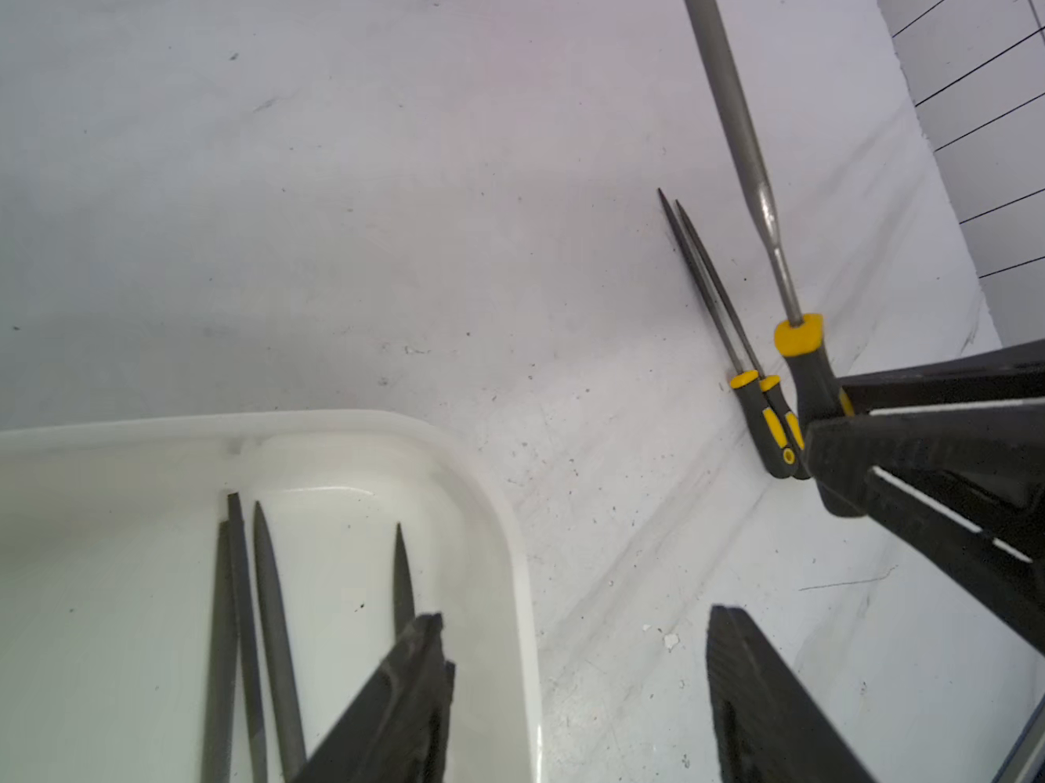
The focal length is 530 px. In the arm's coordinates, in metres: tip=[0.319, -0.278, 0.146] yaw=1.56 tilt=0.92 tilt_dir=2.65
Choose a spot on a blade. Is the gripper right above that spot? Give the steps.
Blade: at (272, 607)
Spot straight below the gripper: (564, 631)
Error right in the image ≈ -0.039 m
Error up in the image ≈ -0.009 m, ignoring height (the point only appears above the landing spot because of the viewpoint)
Image right, in the arm's axes = (cos(yaw), sin(yaw)) = (cos(1.56), sin(1.56)) = (0.011, 1.000)
Image up, in the arm's axes = (-sin(yaw), cos(yaw)) = (-1.000, 0.011)
Move = error right × image right + error up × image up = -0.039 × (0.011, 1.000) + (-0.009) × (-1.000, 0.011) = (0.009, -0.039) m
New position = tip + move = (0.319, -0.278) + (0.009, -0.039) = (0.328, -0.317) m
Distance to move = √(0.009² + (-0.039)²) = 0.040 m
Lined up (within 0.02 m)? 0.040 ≥ 0.02, so no
